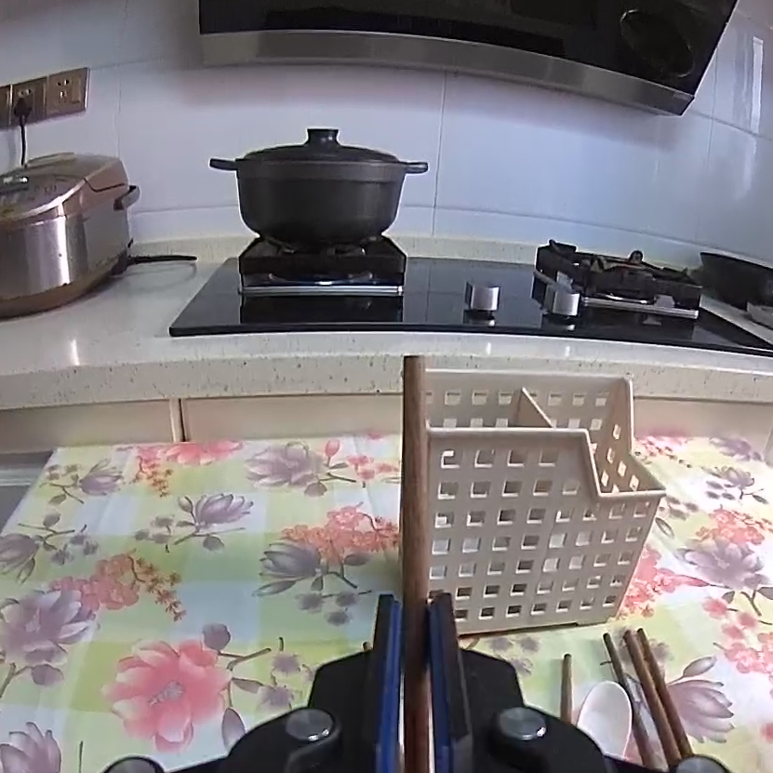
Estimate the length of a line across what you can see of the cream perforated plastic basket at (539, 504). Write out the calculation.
Actual size ~ 15.8 cm
Edge pixels: (543, 625), (545, 374)
Apparent size = sqrt((545 - 543)**2 + (625 - 374)**2) = 251 px
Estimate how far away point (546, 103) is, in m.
0.930
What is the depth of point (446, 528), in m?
0.301
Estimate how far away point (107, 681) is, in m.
0.292
